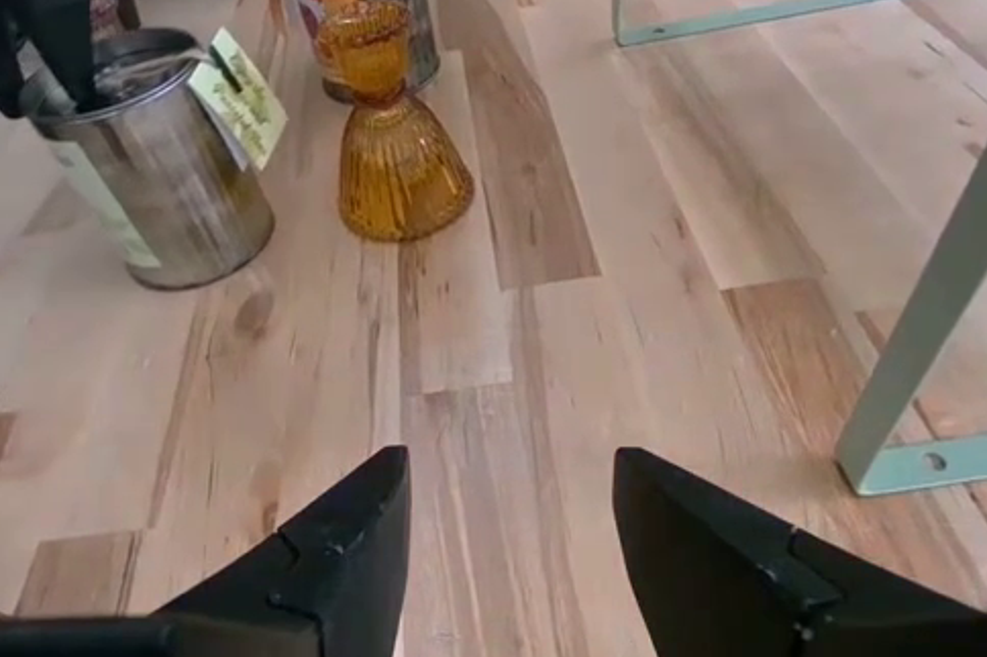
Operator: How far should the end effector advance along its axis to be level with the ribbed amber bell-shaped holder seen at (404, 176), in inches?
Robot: 8.7 inches
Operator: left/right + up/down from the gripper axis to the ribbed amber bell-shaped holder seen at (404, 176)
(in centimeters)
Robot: 3.8 centimeters to the left / 2.8 centimeters up
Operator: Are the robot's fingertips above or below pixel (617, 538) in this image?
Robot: above
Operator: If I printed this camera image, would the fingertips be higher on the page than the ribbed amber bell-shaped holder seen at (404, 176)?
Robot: no
